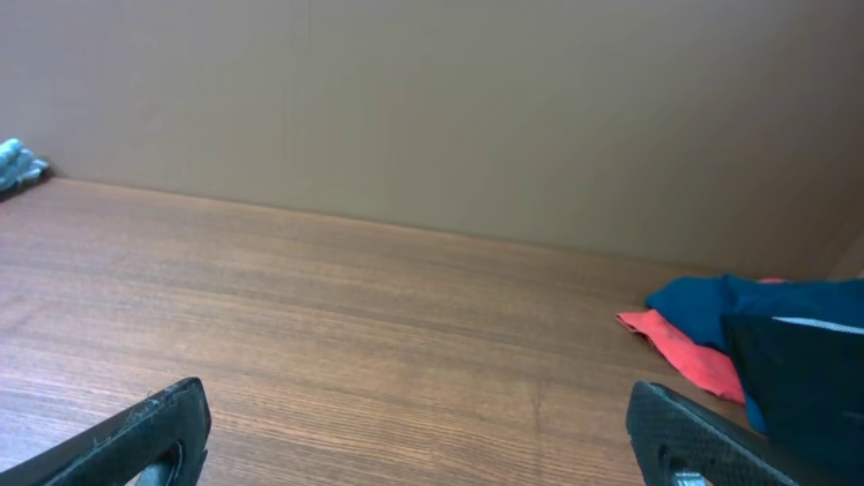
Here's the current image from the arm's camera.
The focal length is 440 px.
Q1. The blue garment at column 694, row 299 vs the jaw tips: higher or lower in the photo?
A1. Higher.

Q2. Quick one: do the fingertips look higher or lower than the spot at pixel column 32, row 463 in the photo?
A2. Higher.

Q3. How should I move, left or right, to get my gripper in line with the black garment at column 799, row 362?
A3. Right.

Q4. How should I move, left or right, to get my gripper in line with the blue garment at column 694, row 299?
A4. Right.

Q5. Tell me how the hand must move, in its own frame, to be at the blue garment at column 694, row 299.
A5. Right by 27.1 cm; down by 16.8 cm; forward by 31.2 cm.

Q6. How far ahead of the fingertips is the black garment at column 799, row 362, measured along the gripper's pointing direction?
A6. Approximately 20.6 cm.

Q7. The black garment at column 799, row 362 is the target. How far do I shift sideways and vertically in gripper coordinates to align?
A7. Right by 29.6 cm; down by 16.1 cm.

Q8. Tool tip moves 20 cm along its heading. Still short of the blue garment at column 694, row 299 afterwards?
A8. yes

